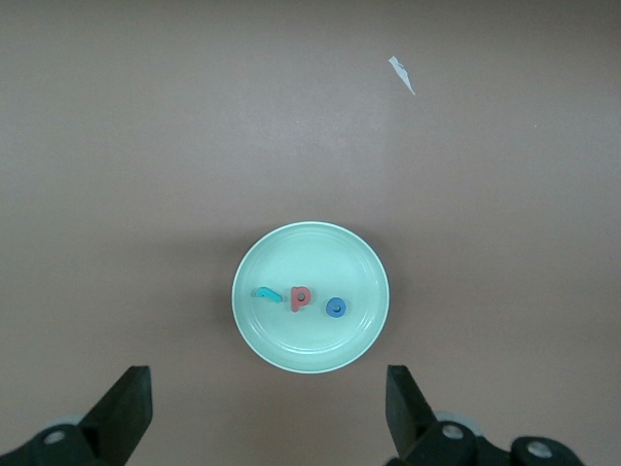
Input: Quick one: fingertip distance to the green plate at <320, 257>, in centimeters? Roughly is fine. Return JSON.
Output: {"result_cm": 35}
